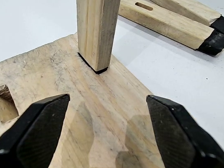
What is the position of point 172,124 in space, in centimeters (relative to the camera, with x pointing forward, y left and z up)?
(6.3, -3.1, -2.1)

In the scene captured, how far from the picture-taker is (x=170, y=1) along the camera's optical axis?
23.2 cm

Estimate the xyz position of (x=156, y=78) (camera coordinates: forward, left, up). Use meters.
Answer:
(0.164, -0.058, 0.007)

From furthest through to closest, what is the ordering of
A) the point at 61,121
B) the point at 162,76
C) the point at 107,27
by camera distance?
the point at 162,76 → the point at 107,27 → the point at 61,121

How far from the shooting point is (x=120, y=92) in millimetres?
130

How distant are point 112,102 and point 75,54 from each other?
0.074 m

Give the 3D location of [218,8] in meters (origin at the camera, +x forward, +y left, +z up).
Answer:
(0.268, -0.222, 0.157)

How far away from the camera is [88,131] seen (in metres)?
0.108

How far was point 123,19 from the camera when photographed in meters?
0.226

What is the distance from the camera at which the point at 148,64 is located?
176mm

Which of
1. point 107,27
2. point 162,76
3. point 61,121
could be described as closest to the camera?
point 61,121

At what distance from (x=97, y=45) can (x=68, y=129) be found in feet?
0.269

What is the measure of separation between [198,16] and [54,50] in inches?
8.97

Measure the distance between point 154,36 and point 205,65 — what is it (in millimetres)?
87

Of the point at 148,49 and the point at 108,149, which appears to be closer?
the point at 108,149

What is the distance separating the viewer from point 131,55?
0.183 metres

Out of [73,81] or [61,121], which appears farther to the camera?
[73,81]

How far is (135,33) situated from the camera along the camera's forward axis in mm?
208

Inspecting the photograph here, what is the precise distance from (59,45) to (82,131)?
0.107m

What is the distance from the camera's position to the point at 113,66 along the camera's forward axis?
147 mm

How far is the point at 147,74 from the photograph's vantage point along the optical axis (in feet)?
0.548

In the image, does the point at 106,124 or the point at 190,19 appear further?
the point at 190,19

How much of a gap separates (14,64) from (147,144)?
0.514 ft
